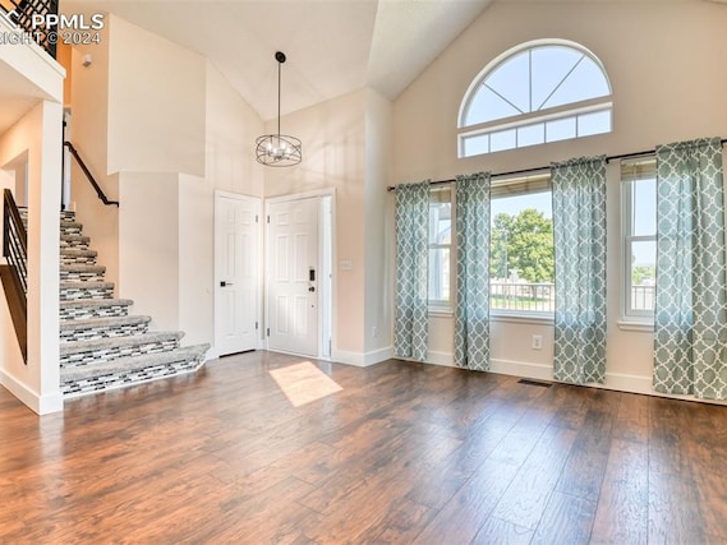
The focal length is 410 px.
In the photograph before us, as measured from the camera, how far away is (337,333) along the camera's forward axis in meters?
5.27

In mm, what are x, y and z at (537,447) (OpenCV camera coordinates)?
(1135, 1145, 2742)

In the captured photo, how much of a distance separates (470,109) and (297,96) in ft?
7.37

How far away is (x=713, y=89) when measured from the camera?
365 cm

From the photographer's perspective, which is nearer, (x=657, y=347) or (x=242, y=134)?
(x=657, y=347)

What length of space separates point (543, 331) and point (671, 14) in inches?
124

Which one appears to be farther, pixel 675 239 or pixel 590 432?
pixel 675 239

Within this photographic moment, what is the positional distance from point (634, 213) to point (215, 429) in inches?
165

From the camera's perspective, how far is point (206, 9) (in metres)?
4.70

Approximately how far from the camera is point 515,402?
366cm

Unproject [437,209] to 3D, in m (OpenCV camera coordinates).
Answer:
(0.92, -0.78, 5.19)

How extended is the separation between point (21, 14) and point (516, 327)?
5236 millimetres

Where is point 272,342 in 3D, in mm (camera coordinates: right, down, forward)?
(-1297, 1003, 5886)

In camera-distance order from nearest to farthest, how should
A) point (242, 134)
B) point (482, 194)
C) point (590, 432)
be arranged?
point (590, 432) → point (482, 194) → point (242, 134)

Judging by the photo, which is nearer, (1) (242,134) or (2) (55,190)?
(2) (55,190)

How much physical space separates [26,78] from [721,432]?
5557 mm

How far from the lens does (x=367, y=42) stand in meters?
4.50

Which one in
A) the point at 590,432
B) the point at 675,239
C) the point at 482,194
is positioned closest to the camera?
the point at 590,432

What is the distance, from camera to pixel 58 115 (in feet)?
10.8

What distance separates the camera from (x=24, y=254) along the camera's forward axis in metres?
3.68

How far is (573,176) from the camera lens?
4.20 m

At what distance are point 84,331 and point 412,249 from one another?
12.2ft

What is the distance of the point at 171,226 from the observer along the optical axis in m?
4.98
